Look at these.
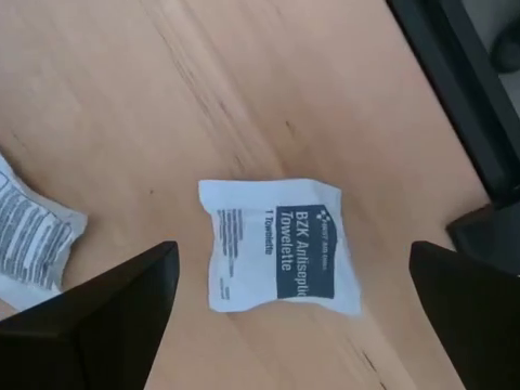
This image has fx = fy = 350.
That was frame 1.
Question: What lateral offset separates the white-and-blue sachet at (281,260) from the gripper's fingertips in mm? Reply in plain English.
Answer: From here, 5 mm to the left.

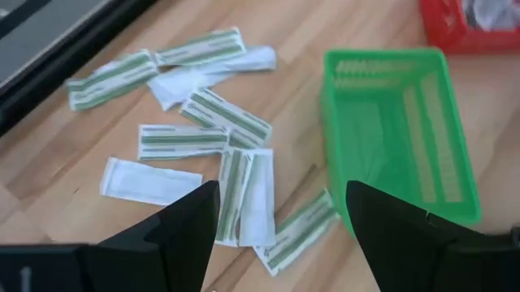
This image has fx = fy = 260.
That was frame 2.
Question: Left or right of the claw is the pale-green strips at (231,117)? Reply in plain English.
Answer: The pale-green strips at (231,117)? left.

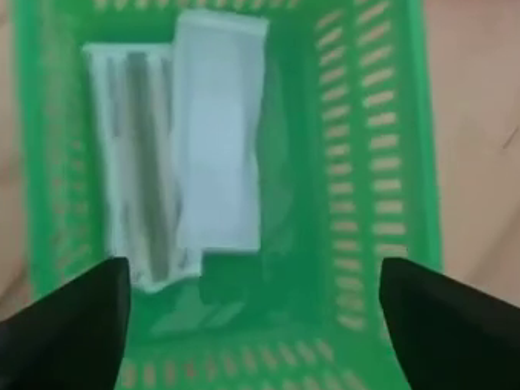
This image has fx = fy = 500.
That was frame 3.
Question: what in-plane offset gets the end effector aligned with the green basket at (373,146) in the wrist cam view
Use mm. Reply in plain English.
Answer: 41 mm to the right and 15 mm up.

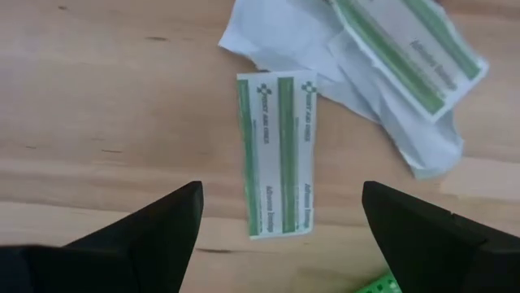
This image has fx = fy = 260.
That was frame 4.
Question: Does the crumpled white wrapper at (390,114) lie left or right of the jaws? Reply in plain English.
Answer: Right, judging by the image.

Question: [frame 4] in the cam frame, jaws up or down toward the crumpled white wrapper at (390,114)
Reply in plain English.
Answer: The answer is up.

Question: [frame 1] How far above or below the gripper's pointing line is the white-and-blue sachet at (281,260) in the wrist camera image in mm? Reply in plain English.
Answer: Nudge it 8 mm down.

